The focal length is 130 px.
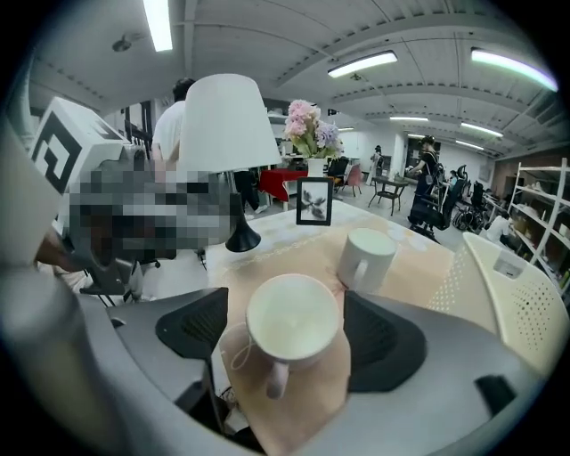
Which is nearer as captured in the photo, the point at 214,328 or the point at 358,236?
the point at 214,328

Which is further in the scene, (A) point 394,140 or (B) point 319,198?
(A) point 394,140

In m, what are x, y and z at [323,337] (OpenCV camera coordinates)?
(0.030, 0.088, 0.086)

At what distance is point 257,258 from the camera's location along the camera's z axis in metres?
0.298

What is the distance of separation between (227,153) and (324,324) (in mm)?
228

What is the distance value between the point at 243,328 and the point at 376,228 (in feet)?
1.471

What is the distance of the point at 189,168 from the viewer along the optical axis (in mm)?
171

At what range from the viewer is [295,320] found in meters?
0.092

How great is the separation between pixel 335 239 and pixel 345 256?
5.77 inches

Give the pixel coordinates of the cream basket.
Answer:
(517, 293)

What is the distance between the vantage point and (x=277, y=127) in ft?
9.267

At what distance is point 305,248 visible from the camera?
32.3cm

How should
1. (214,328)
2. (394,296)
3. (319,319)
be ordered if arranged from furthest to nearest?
(394,296) > (319,319) > (214,328)

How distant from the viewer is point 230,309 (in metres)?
0.189

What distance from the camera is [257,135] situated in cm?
18.8

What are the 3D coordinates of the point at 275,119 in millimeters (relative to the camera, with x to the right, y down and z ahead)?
(-205, -2263, 2417)

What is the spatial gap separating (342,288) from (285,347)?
0.179m

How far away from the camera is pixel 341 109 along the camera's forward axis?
329.8 cm
